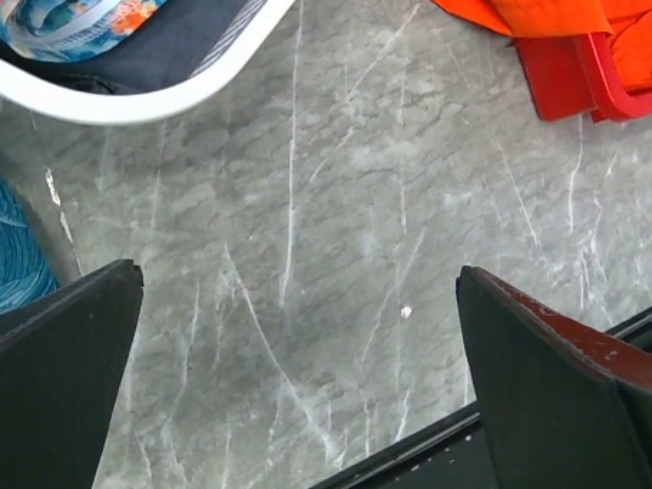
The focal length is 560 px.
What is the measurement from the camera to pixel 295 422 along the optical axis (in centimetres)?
32.9

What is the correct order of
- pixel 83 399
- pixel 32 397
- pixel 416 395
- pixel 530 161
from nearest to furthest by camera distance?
pixel 32 397 < pixel 83 399 < pixel 416 395 < pixel 530 161

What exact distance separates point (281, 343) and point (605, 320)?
251 millimetres

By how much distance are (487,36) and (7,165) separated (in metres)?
0.322

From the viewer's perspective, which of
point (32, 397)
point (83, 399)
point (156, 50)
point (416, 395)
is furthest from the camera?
point (416, 395)

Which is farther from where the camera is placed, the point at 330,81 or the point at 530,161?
the point at 530,161

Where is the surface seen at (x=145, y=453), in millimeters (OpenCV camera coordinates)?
(-95, 109, 299)

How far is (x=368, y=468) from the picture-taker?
1.129ft

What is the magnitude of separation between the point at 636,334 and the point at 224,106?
343 millimetres

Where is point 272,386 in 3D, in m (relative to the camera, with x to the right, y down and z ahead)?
(-0.030, 0.081, 0.325)

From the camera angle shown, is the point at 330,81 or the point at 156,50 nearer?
the point at 156,50

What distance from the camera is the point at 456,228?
37.6 cm

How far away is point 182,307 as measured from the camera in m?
0.309

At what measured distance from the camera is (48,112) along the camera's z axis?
8.29 inches

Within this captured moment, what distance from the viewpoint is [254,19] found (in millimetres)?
241

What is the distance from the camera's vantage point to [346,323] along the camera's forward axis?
34.4 centimetres

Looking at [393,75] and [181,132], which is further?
[393,75]

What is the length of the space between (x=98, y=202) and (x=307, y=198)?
0.118 metres

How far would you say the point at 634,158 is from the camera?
0.443m

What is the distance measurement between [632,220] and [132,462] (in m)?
0.391

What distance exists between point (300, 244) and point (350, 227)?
3.5cm

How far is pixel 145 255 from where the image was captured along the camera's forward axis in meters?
0.303

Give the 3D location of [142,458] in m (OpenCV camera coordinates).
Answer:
(-0.096, 0.111, 0.298)
